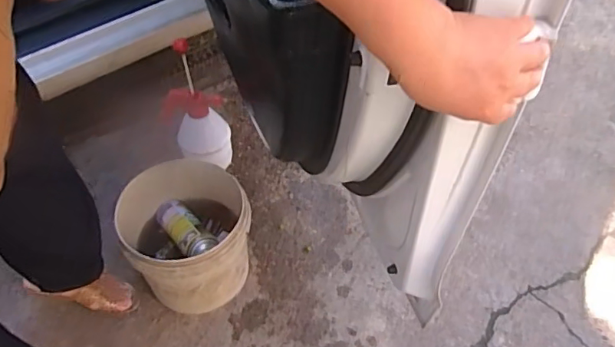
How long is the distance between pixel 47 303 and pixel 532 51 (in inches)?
42.56

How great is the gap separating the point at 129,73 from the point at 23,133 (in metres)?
0.933

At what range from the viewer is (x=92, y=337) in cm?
106.9

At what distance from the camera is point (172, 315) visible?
1117mm

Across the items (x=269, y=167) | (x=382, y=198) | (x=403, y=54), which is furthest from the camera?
(x=269, y=167)

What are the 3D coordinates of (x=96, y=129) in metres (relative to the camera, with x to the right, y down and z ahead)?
(-0.572, -0.119, 1.393)

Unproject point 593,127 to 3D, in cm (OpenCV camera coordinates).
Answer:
(79.4, -12.9, 143.0)

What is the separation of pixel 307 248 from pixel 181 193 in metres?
0.339

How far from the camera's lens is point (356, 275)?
1.192 metres

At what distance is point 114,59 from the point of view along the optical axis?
1242 millimetres

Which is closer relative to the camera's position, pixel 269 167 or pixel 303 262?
pixel 303 262

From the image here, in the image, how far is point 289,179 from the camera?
138.9 cm

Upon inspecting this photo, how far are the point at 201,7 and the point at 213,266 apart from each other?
0.700 m

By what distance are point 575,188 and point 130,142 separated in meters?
1.184

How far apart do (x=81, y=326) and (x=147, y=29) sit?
71.3 cm

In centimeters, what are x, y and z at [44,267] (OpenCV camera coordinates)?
(-42.6, 15.2, 83.2)

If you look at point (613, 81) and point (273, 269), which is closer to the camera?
point (273, 269)

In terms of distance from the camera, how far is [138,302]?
3.671ft

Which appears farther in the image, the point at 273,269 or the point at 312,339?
the point at 273,269

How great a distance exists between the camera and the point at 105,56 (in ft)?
3.997

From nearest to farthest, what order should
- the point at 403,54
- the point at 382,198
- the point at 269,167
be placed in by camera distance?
the point at 403,54, the point at 382,198, the point at 269,167

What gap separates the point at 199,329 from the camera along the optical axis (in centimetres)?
110.3

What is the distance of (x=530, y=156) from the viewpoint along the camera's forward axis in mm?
1407
